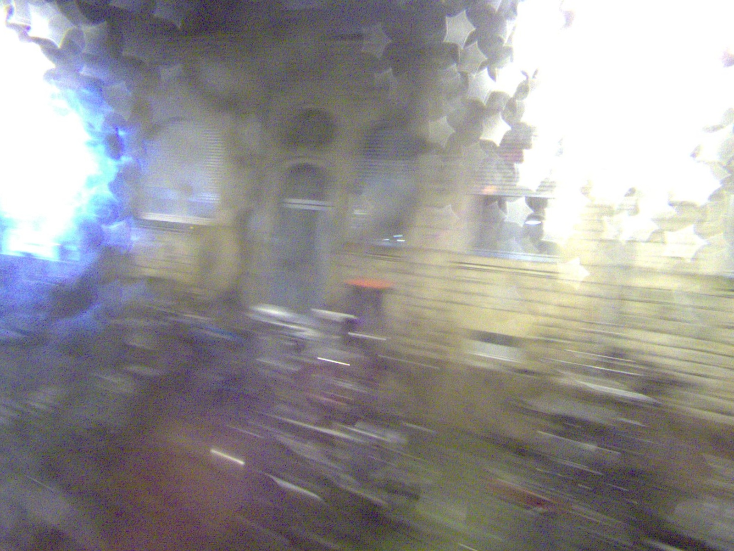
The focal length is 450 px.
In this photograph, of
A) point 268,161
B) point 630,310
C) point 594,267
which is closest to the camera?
point 630,310

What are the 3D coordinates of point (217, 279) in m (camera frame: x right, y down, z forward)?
(-2.83, 0.09, 8.75)

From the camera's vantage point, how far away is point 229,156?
8742mm

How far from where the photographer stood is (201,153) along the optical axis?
9265 millimetres

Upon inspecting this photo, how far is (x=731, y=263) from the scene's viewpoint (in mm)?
5171

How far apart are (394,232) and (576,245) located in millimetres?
3059

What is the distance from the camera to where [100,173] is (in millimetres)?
5262

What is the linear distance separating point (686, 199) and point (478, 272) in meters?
2.77

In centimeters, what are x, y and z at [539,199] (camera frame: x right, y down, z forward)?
(272, -115, 703)

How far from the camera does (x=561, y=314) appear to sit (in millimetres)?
6258

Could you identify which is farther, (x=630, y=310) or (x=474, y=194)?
(x=474, y=194)

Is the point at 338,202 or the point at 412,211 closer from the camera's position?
the point at 412,211

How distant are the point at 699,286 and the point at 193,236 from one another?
27.1 ft

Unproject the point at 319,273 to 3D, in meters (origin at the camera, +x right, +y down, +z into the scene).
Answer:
(-0.86, -0.02, 8.27)

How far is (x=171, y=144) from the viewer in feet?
31.3

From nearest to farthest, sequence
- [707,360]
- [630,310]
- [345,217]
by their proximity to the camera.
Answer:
[707,360]
[630,310]
[345,217]

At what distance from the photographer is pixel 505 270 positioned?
261 inches

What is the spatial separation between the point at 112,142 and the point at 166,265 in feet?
13.9

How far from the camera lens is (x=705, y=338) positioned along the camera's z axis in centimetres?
521

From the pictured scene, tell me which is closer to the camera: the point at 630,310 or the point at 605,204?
the point at 630,310

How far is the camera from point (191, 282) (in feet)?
29.5

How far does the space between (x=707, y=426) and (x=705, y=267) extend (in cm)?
181

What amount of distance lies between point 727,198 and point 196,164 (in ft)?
28.9
